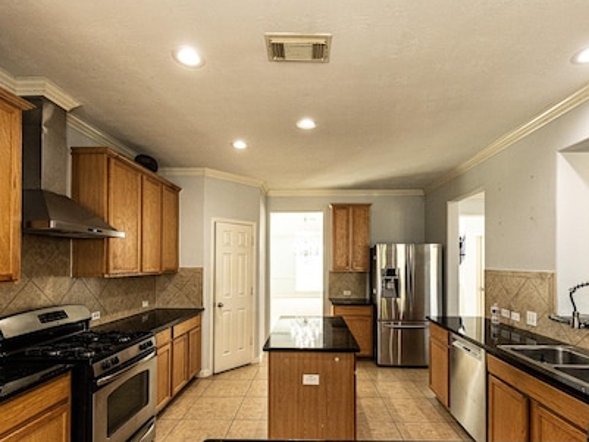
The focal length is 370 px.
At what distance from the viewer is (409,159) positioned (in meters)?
4.32

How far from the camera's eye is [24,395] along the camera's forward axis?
1.78 m

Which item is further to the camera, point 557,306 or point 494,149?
point 494,149

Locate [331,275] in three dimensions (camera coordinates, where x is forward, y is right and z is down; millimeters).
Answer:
(6016, 615, 919)

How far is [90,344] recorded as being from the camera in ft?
8.34

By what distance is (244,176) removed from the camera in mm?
5241

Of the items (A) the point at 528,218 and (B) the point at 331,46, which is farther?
(A) the point at 528,218

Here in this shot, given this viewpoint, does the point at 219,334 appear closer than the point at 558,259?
No

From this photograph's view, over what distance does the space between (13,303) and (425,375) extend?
4498 mm

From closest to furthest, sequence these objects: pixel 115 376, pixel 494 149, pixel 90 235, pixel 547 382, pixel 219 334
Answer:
pixel 547 382 < pixel 115 376 < pixel 90 235 < pixel 494 149 < pixel 219 334

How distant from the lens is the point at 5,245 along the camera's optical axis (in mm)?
2008

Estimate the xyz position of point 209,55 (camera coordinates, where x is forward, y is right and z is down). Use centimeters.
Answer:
(219, -47, -92)

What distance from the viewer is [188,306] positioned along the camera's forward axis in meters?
4.64

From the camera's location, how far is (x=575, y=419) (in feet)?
5.43

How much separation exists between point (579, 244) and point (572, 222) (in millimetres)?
170

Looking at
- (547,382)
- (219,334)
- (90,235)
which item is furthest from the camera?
(219,334)

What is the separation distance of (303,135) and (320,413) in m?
2.39

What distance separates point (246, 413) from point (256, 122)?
2.72 meters

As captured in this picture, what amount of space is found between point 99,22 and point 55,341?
210 centimetres

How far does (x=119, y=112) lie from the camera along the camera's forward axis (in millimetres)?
3108

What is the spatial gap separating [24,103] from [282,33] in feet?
4.89

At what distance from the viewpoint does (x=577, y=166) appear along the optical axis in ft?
8.93

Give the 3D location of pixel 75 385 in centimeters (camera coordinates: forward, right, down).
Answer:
(214, -129, 98)
